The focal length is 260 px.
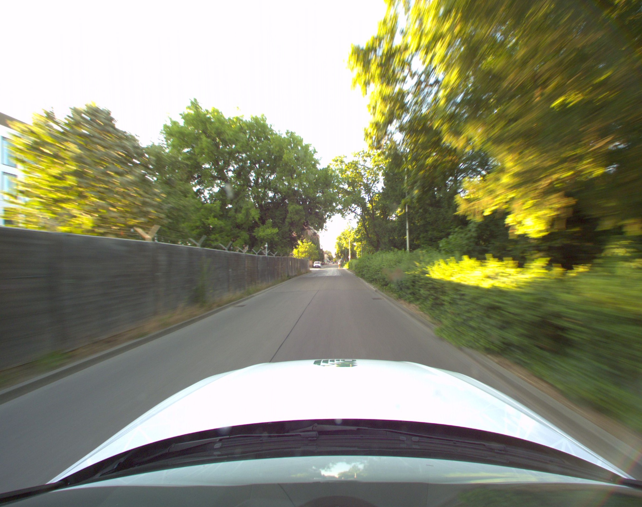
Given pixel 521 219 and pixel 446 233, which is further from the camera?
pixel 446 233

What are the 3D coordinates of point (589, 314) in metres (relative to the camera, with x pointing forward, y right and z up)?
(2.32, 2.52, -0.56)

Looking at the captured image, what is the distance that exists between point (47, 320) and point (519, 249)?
11170 mm

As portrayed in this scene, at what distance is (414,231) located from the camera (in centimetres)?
1598

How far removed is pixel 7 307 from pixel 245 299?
8448 millimetres

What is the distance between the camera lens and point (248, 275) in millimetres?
14873

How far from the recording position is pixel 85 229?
7.73 meters

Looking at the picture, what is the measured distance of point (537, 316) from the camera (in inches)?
128

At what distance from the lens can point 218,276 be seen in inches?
406

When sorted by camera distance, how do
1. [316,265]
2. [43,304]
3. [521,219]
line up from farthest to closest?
1. [316,265]
2. [521,219]
3. [43,304]

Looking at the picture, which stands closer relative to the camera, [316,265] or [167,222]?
[167,222]

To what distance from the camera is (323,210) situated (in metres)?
24.6

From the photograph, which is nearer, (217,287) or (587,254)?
(587,254)

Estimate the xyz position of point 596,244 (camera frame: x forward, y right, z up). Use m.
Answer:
(7.22, 8.00, 0.27)

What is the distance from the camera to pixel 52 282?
181 inches

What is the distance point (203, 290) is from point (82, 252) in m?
4.40

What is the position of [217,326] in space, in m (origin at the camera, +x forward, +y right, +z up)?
(7.17, -2.80, -1.97)

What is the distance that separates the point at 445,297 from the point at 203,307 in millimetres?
7759

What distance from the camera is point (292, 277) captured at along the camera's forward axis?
1078 inches

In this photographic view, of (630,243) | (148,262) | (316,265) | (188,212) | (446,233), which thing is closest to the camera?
(148,262)

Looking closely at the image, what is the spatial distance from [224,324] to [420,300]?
5.79 metres

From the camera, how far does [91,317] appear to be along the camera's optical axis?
17.1 feet

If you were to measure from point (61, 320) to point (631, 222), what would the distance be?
9.19 meters
